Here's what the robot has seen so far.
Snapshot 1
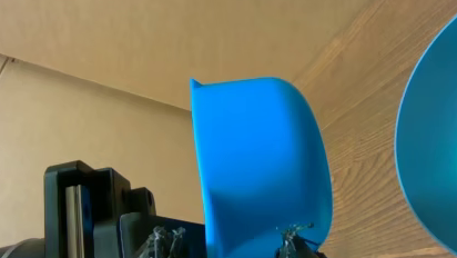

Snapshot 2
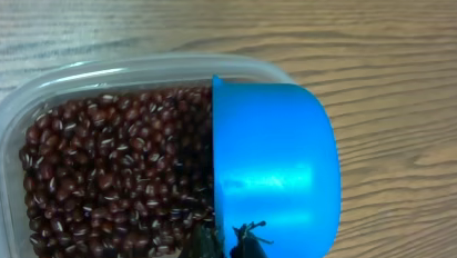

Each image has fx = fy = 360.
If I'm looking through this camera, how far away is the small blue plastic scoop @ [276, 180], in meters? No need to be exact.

0.12 m.

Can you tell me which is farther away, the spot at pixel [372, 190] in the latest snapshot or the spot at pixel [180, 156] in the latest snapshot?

The spot at pixel [372, 190] in the latest snapshot.

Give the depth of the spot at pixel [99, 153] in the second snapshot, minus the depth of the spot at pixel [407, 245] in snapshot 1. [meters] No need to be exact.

-0.19 m.

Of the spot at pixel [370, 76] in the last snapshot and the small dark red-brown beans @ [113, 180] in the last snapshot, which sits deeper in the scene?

The spot at pixel [370, 76] in the last snapshot.

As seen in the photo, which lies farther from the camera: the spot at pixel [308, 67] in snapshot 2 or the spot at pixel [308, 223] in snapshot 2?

The spot at pixel [308, 67] in snapshot 2.

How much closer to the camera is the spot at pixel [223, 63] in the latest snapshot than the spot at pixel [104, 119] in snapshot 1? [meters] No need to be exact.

0.66 m.

